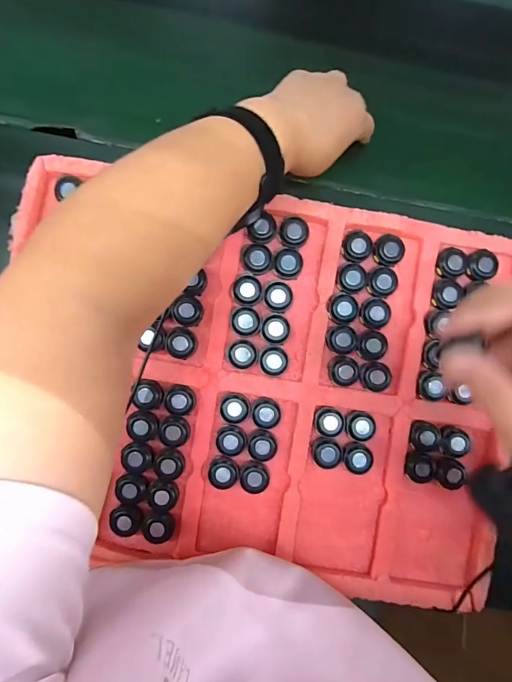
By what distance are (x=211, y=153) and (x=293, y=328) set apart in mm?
189

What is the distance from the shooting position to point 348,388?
1.176ft

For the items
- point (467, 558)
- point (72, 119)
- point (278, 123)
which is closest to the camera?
point (278, 123)

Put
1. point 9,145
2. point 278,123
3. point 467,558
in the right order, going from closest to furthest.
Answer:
point 278,123 < point 467,558 < point 9,145

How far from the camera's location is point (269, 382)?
35.1 cm

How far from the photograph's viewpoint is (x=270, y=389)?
35.1 centimetres

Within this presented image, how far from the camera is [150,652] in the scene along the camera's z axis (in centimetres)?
15.8

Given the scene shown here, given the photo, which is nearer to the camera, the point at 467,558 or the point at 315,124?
the point at 315,124

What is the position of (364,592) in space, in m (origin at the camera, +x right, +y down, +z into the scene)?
(0.107, 0.249, 0.344)

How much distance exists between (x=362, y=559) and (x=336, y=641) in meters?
0.107

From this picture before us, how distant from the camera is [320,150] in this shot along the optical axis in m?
0.310

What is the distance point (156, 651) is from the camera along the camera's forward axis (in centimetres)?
16.1

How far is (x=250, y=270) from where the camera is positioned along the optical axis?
35.7 centimetres

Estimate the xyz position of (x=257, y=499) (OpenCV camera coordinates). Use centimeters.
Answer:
(0.2, 15.9, 35.6)

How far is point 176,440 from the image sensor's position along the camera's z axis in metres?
0.349

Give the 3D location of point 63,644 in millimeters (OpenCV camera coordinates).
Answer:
(-70, 111, 128)

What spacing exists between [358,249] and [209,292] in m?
0.152

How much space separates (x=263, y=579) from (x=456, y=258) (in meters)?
0.343

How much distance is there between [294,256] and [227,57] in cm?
31.9

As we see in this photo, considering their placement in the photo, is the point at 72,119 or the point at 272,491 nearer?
the point at 272,491

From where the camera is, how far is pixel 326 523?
358 mm

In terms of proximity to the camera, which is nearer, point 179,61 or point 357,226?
point 357,226

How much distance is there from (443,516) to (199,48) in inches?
24.24
